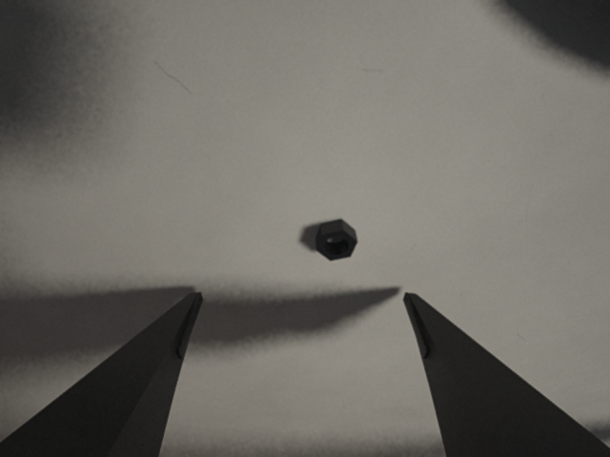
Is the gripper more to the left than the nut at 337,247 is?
Yep.
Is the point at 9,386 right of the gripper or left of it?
Left.
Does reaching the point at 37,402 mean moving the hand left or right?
Left.
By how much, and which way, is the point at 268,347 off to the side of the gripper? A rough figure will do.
2 cm to the left.
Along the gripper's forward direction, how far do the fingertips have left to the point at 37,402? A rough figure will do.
1 cm.
